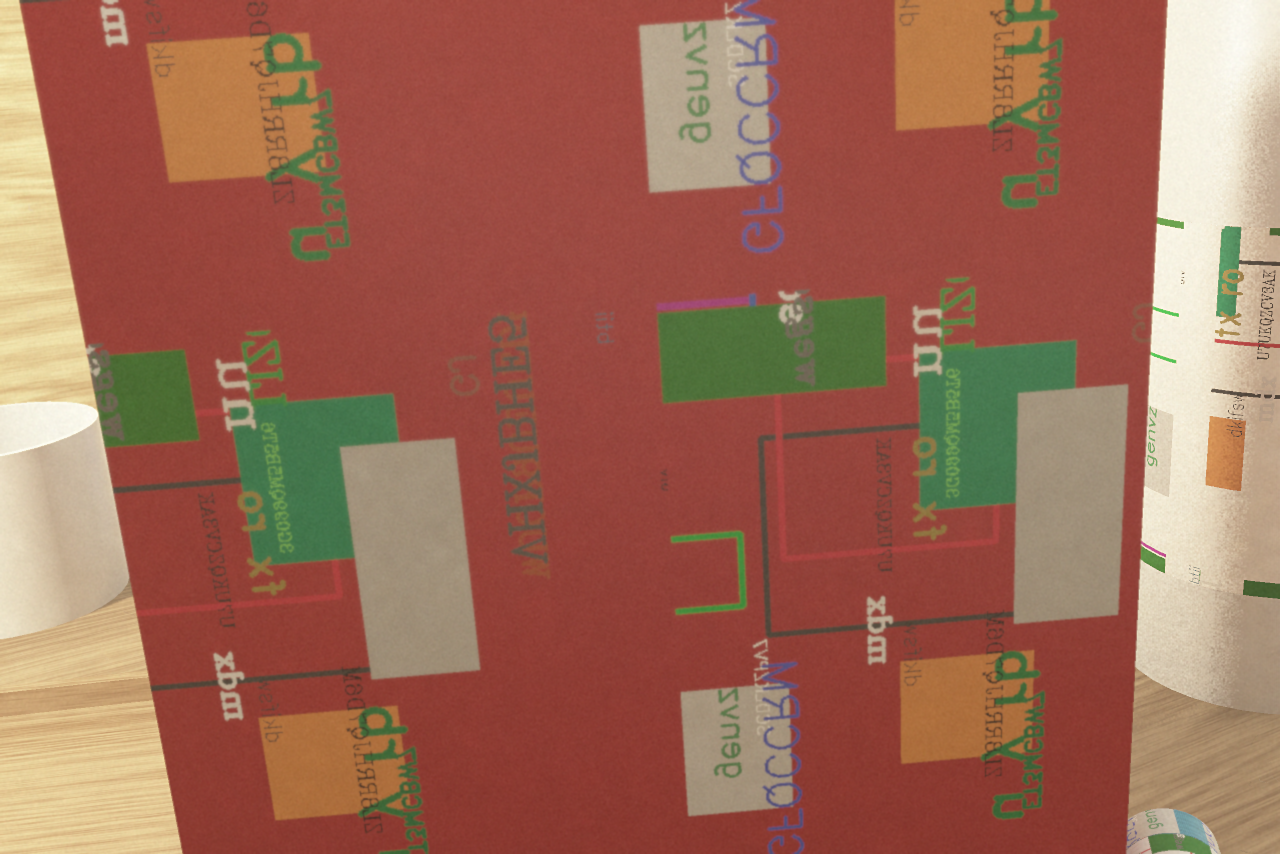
What is the distance between the camera and the spot at pixel (561, 146) in centimetres?
Answer:
~24.1 centimetres
Find the depth of the spot at pixel (45, 405). (in centimetres)
Answer:
~60.1 centimetres
Which of these is closer to the viewer: the spot at pixel (1144, 652) or the spot at pixel (244, 853)?
Answer:
the spot at pixel (244, 853)
What distance is the spot at pixel (1065, 620) from the camera at in centimetres?
Answer:
~27.5 centimetres
For this image, is the camera closer to the spot at pixel (1162, 319) or not, when compared with the spot at pixel (1058, 320)? Answer yes or no.
Answer:
no
Estimate the distance that separates the spot at pixel (1065, 620) and the spot at pixel (561, 146). (in centimetres)
Answer:
~14.0 centimetres
